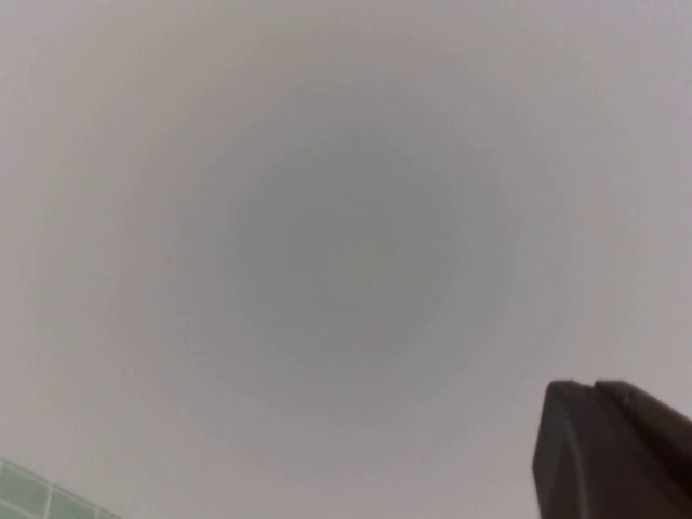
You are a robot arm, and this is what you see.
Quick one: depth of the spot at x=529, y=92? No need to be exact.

Roughly 40 centimetres

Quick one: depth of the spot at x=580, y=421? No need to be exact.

Roughly 10 centimetres

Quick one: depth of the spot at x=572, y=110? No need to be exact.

Roughly 40 centimetres

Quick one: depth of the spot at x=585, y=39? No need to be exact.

Roughly 38 centimetres

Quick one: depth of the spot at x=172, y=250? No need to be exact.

Roughly 44 centimetres

